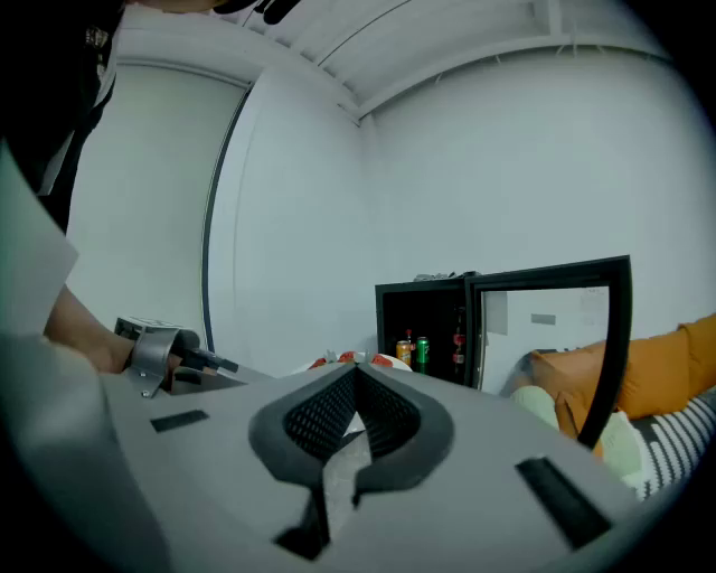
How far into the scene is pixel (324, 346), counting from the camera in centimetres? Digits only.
80.9

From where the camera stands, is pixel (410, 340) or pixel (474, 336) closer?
pixel (474, 336)

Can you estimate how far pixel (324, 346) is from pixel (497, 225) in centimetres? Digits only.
106.6

